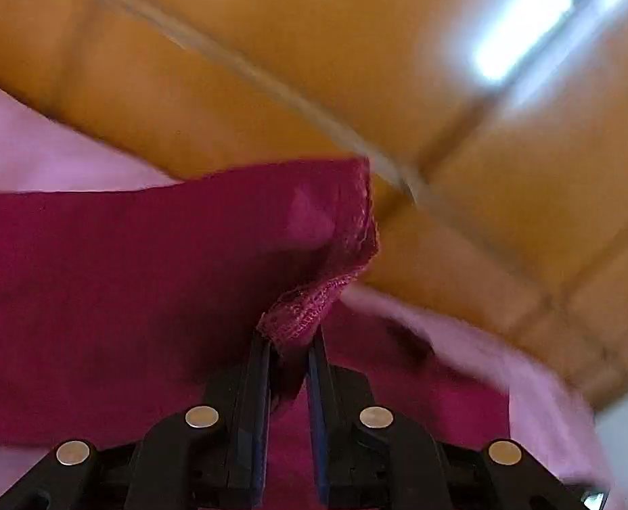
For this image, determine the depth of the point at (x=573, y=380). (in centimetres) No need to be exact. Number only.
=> 88
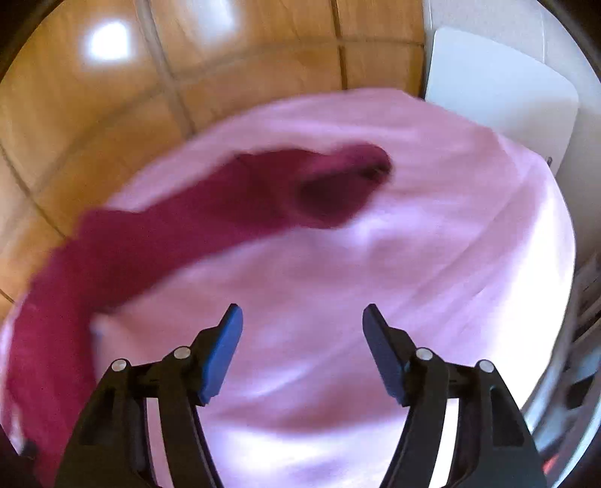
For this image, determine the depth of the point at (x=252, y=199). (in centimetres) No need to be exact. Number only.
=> 21
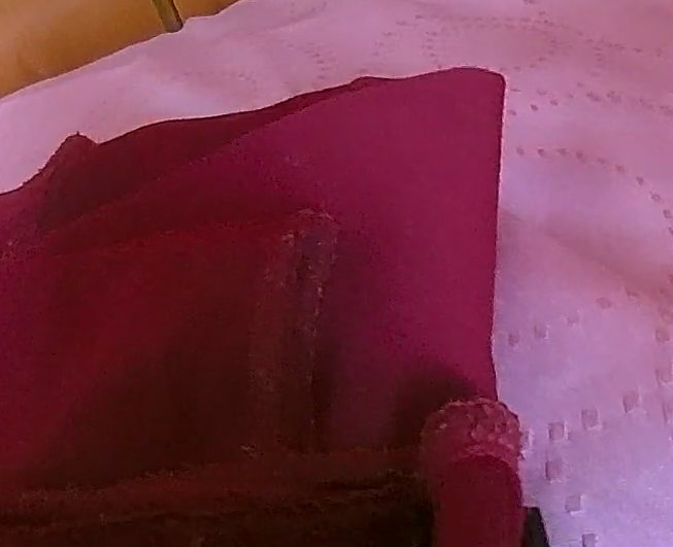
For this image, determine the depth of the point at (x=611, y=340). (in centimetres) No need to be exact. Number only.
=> 14
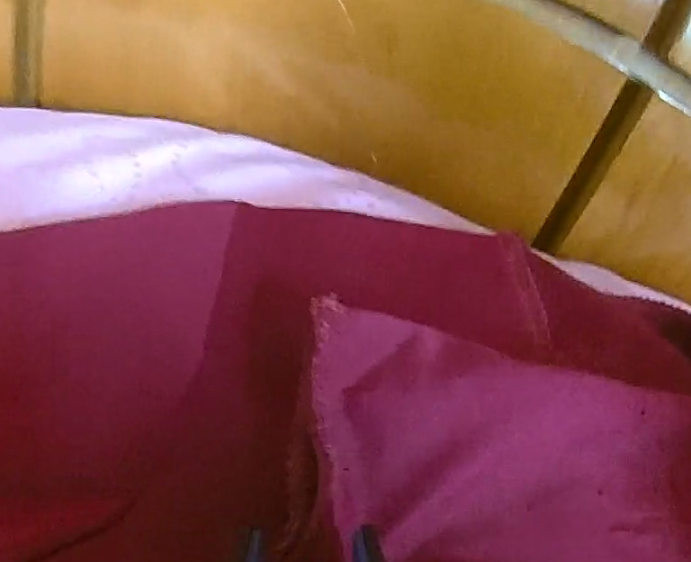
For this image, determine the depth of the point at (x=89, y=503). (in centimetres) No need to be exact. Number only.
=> 12
